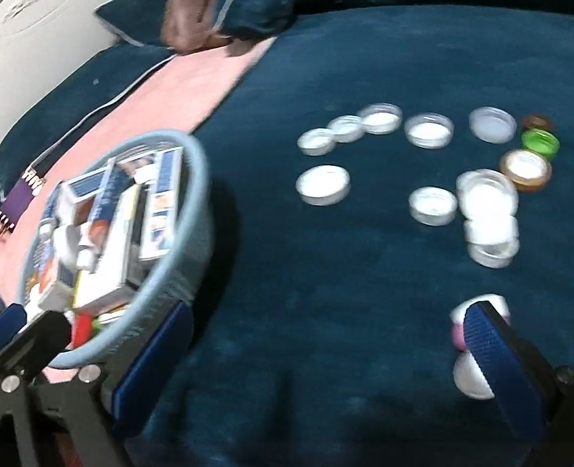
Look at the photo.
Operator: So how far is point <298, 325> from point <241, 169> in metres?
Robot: 0.200
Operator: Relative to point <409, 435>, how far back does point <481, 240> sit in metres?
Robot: 0.032
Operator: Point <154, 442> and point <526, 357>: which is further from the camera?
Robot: point <154, 442>
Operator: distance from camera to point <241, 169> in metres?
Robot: 0.354
